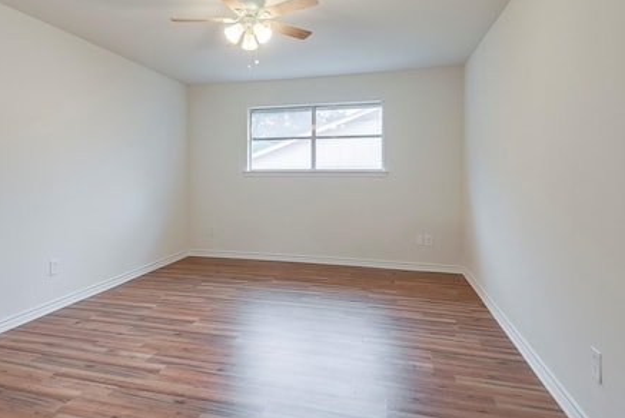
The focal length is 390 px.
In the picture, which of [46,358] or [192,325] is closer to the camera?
[46,358]

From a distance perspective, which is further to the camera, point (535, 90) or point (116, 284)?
point (116, 284)

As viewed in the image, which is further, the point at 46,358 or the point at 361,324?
the point at 361,324

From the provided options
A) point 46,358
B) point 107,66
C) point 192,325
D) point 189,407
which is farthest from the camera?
point 107,66

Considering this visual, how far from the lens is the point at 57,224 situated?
10.5 feet

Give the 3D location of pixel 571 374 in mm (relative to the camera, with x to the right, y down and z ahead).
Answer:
(1217, 777, 2086)

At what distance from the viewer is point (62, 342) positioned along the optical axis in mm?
2617

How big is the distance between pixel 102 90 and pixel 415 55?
3247 mm

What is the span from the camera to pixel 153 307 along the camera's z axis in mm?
3374

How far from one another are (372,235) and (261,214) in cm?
148

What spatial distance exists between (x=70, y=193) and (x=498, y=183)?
3.64 metres

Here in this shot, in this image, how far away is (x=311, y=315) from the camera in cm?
332

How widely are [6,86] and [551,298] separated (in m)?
3.82

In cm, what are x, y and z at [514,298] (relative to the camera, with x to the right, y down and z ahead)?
(137, 60, 293)

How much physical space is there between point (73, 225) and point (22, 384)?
1615mm

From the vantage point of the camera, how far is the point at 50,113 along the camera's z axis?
302 centimetres

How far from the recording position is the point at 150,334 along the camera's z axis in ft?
9.26

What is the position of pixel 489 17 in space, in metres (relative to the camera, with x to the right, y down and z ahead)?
(1.39, -1.53, 3.16)

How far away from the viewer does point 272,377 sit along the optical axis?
2325mm

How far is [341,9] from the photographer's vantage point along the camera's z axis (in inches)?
112

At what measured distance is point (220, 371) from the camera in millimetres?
2354

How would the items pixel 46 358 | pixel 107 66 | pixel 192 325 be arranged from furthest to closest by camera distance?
pixel 107 66 → pixel 192 325 → pixel 46 358

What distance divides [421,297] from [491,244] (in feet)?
2.67
